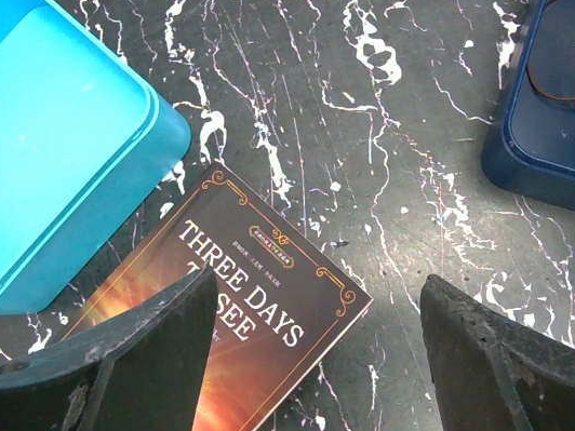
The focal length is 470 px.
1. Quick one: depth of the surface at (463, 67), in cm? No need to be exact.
Roughly 32 cm.
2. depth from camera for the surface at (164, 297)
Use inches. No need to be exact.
Roughly 5 in.
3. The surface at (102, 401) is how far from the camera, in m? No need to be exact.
Roughly 0.08 m.
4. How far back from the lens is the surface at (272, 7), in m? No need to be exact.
Roughly 0.35 m.
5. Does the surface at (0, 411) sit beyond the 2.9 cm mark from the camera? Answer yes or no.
Yes.
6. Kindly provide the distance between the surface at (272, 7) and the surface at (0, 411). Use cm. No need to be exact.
Roughly 35 cm.
